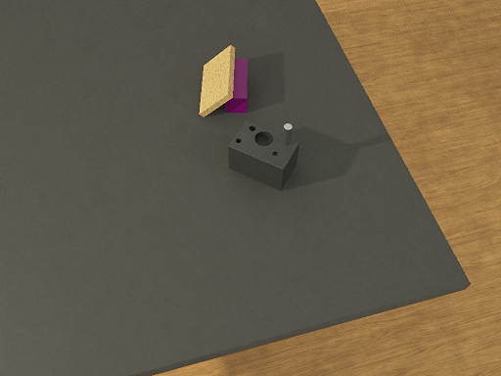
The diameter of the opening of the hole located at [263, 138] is 0.034 m.
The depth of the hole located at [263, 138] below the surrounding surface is 0.015 m.
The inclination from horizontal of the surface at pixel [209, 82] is 44 degrees.
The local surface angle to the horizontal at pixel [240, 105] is 90 degrees.
